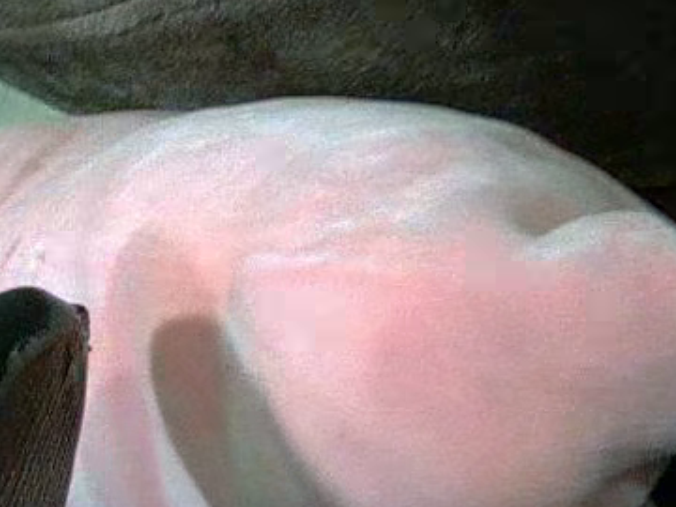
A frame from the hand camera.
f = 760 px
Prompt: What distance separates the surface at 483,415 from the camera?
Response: about 6.8 centimetres

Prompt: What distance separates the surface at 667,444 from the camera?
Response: about 7.1 centimetres

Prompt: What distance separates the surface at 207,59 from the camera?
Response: about 19.9 centimetres

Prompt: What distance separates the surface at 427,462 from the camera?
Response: about 7.1 centimetres

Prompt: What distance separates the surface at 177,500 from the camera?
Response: about 11.4 centimetres

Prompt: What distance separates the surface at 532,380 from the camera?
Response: about 6.7 centimetres

